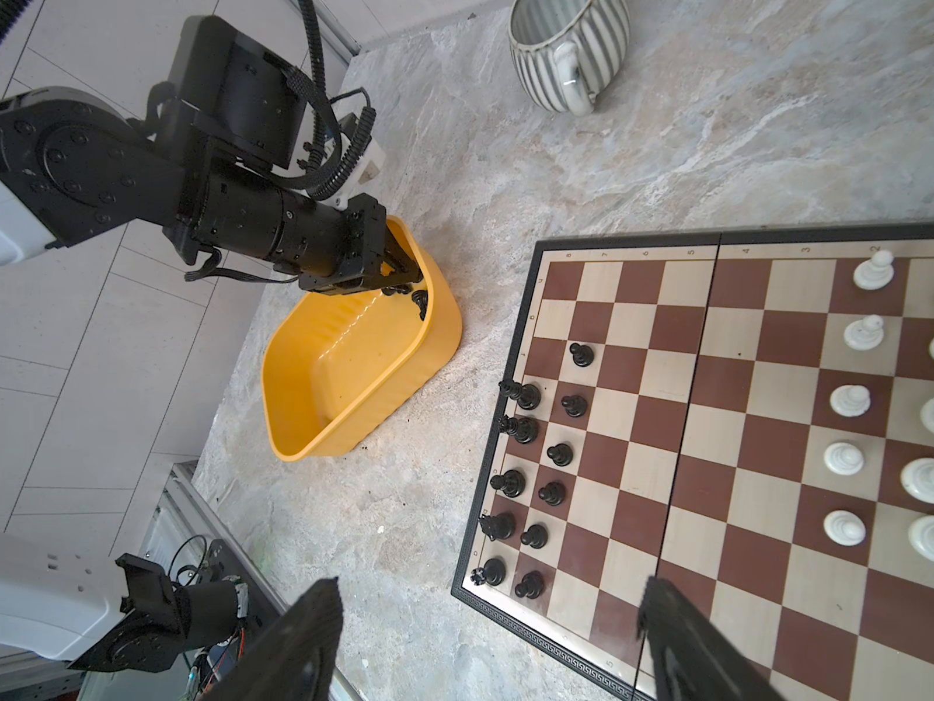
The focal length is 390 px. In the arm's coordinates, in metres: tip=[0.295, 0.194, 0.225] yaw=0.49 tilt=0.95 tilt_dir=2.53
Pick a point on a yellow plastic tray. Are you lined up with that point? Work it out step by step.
Yellow plastic tray: pixel (351, 356)
Spot straight below the gripper: (647, 555)
Error right in the image ≈ -0.315 m
Error up in the image ≈ 0.200 m
Image right, in the arm's axes = (cos(yaw), sin(yaw)) = (cos(0.49), sin(0.49)) = (0.882, 0.471)
Image up, in the arm's axes = (-sin(yaw), cos(yaw)) = (-0.471, 0.882)
Move = error right × image right + error up × image up = -0.315 × (0.882, 0.471) + 0.200 × (-0.471, 0.882) = (-0.372, 0.028) m
New position = tip + move = (0.295, 0.194) + (-0.372, 0.028) = (-0.077, 0.222) m
Length of the move = √((-0.372)² + 0.028²) = 0.373 m
Lined up (within 0.02 m)? 0.373 ≥ 0.02, so no
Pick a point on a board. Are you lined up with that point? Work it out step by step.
Board: pixel (701, 485)
Spot straight below the gripper: (647, 555)
Error right in the image ≈ 0.037 m
Error up in the image ≈ 0.038 m
Image right, in the arm's axes = (cos(yaw), sin(yaw)) = (cos(0.49), sin(0.49)) = (0.882, 0.471)
Image up, in the arm's axes = (-sin(yaw), cos(yaw)) = (-0.471, 0.882)
Move = error right × image right + error up × image up = 0.037 × (0.882, 0.471) + 0.038 × (-0.471, 0.882) = (0.015, 0.051) m
New position = tip + move = (0.295, 0.194) + (0.015, 0.051) = (0.310, 0.245) m
Length of the move = √(0.015² + 0.051²) = 0.053 m
Lined up (within 0.02 m)? 0.053 ≥ 0.02, so no
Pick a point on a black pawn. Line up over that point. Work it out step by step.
Black pawn: pixel (530, 587)
Spot straight below the gripper: (647, 555)
Error right in the image ≈ -0.079 m
Error up in the image ≈ -0.020 m
Image right, in the arm's axes = (cos(yaw), sin(yaw)) = (cos(0.49), sin(0.49)) = (0.882, 0.471)
Image up, in the arm's axes = (-sin(yaw), cos(yaw)) = (-0.471, 0.882)
Move = error right × image right + error up × image up = -0.079 × (0.882, 0.471) + (-0.020) × (-0.471, 0.882) = (-0.060, -0.055) m
New position = tip + move = (0.295, 0.194) + (-0.060, -0.055) = (0.235, 0.139) m
Length of the move = √((-0.060)² + (-0.055)²) = 0.081 m
Lined up before moving (within 0.02 m)? 0.081 ≥ 0.02, so no
